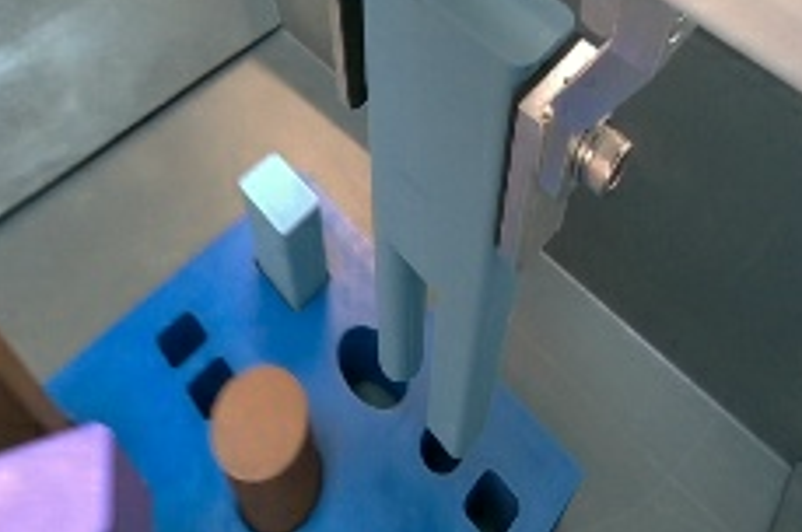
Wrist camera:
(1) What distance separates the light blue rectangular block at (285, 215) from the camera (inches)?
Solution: ~11.2 inches
